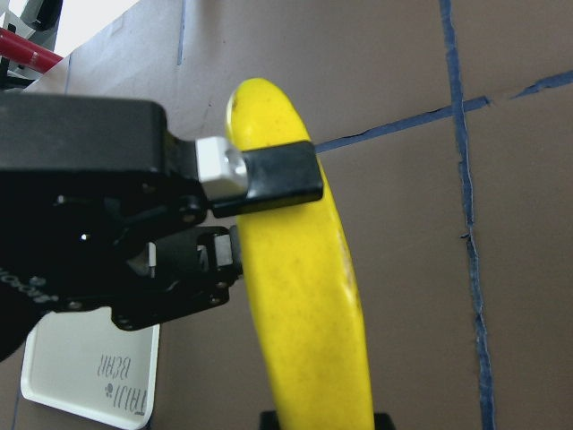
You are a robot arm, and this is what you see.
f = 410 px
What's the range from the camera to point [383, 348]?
35.3 centimetres.
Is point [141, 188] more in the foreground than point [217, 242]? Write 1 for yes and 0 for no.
1
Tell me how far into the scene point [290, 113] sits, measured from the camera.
15.7 centimetres.
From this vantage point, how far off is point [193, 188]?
12.7 centimetres.
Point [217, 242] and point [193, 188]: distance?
7.4 centimetres.
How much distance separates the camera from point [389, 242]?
37.0 centimetres.
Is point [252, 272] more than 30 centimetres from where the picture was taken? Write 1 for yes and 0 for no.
0
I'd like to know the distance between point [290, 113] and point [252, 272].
6.3 centimetres.
